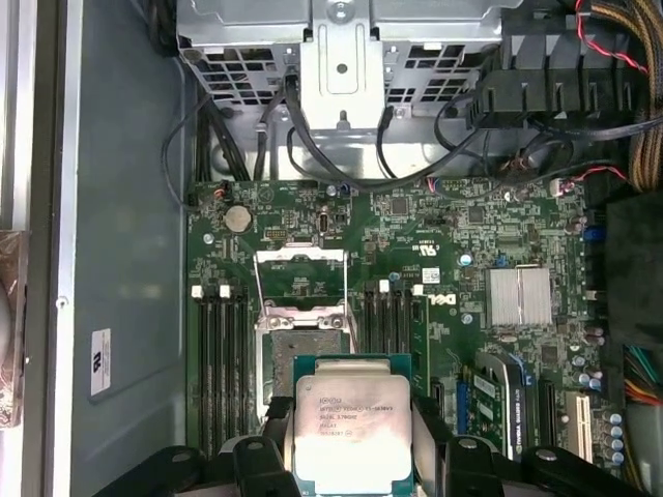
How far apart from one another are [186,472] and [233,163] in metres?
0.264

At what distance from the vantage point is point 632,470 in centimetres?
29.4

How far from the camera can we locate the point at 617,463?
297 millimetres

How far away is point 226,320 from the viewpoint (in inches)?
12.07

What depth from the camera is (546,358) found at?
11.99 inches

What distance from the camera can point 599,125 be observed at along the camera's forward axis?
25.1 cm

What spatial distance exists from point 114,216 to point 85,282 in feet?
0.132

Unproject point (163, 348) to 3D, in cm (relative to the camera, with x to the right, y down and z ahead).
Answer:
(-11.1, 6.4, 27.3)

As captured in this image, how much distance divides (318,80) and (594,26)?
0.540 feet

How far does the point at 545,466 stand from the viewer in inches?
3.94

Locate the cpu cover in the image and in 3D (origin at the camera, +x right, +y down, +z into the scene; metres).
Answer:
(301, 254), at (-0.018, 0.001, 0.267)

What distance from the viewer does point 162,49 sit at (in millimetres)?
268

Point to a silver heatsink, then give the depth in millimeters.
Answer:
(518, 295), 298 millimeters

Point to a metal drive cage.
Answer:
[342, 62]

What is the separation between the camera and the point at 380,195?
315 millimetres

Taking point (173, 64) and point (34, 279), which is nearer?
point (34, 279)

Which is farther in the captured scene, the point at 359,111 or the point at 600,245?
the point at 600,245

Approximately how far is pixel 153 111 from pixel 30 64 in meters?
0.178

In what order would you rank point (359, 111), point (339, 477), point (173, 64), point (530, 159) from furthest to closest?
point (530, 159) > point (173, 64) > point (359, 111) > point (339, 477)

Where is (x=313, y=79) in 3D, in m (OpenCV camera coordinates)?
(-0.009, -0.101, 0.237)
